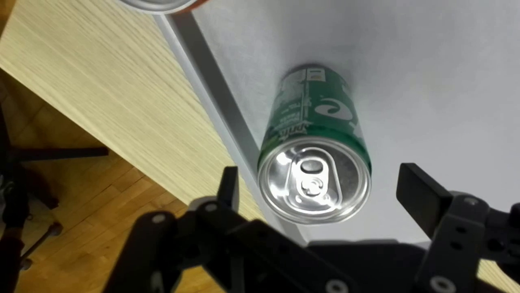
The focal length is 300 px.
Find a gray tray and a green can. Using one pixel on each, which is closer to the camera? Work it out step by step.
Gray tray: at (423, 54), depth ≈ 20.3 cm
Green can: at (315, 167), depth ≈ 13.8 cm
Depths: 13.8 < 20.3
Closer: green can
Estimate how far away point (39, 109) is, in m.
1.18
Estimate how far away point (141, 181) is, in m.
1.33
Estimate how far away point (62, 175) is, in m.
1.37
